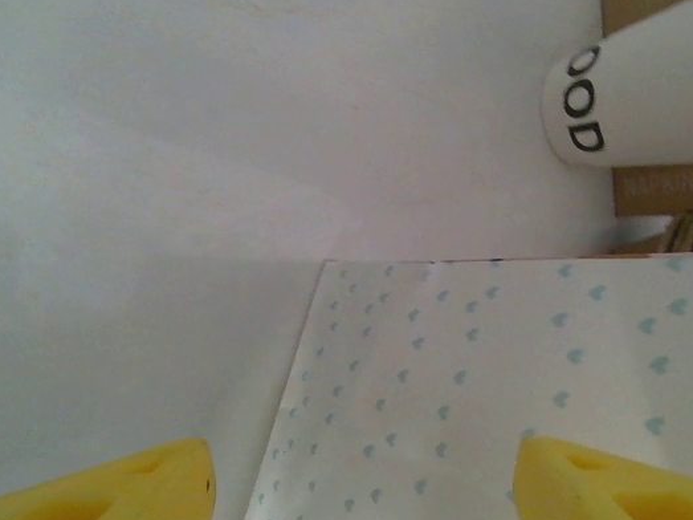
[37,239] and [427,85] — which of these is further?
[427,85]

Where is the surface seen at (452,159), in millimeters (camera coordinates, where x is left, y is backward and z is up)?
(-49, -240, 46)

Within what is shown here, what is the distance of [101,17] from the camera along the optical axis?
5.99 inches

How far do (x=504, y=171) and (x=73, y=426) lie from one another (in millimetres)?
216

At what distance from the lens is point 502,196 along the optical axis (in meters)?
0.262

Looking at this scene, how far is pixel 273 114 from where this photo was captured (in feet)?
0.608

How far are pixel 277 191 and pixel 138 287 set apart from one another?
5.8 centimetres

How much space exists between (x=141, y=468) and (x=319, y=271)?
12.1 centimetres

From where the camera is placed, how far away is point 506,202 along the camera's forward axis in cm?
26.4

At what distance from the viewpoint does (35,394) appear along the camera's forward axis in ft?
0.461

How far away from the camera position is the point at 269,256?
0.183 meters

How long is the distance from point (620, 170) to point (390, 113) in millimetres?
190

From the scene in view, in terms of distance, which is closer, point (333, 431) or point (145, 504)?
point (145, 504)

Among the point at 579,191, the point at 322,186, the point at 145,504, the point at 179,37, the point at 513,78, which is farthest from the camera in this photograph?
the point at 579,191

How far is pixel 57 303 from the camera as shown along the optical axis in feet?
0.473

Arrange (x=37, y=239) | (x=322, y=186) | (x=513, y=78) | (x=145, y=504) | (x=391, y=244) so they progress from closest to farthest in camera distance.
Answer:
(x=145, y=504) < (x=37, y=239) < (x=322, y=186) < (x=391, y=244) < (x=513, y=78)

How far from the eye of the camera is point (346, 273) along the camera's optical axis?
0.601 feet

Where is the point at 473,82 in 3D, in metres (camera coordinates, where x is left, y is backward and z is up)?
(-0.061, -0.250, 0.085)

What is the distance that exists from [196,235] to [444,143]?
0.407ft

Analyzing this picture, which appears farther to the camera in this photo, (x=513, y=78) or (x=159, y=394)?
(x=513, y=78)

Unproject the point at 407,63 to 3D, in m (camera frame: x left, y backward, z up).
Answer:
(-0.026, -0.224, 0.084)

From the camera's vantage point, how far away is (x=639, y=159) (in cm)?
26.3

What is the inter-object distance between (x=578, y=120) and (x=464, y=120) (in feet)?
0.220
